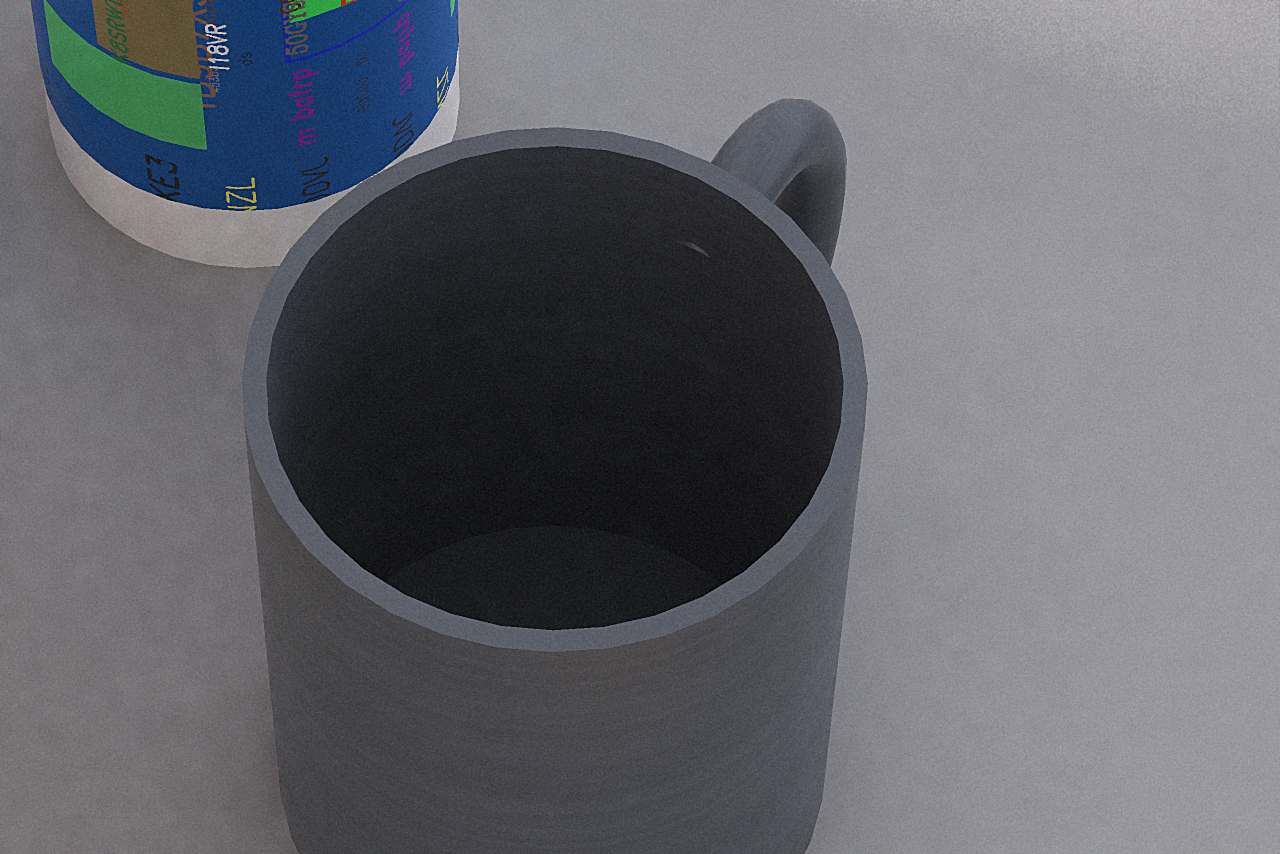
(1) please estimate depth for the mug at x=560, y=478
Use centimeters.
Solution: 65.6 cm
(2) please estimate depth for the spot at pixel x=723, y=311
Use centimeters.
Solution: 60.6 cm
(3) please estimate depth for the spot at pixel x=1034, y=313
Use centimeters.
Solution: 69.4 cm
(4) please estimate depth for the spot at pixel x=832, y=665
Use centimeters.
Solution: 60.6 cm
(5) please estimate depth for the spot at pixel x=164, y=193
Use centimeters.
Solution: 68.2 cm
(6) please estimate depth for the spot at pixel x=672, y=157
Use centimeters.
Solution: 58.8 cm
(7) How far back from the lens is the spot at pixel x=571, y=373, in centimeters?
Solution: 63.3 cm
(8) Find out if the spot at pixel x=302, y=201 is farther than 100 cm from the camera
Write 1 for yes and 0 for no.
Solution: 0
